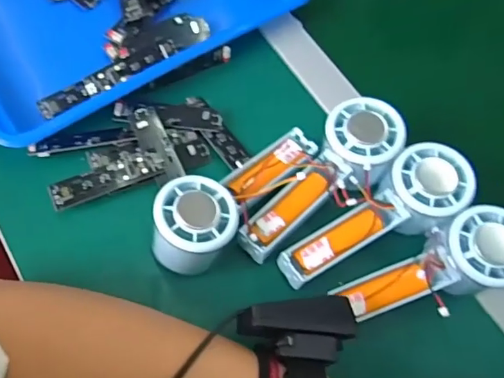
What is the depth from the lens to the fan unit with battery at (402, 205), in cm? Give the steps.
Opposite edges: (278, 269), (467, 160)
True size across the line of sight ~ 16.9 cm
Apparent size = sqrt((467 - 278)**2 + (269 - 160)**2) = 218 px
Focal length ~ 490 px
Distance from the camera = focal length * true size / apparent size = 490 * 16.9 / 218 = 38.0 cm
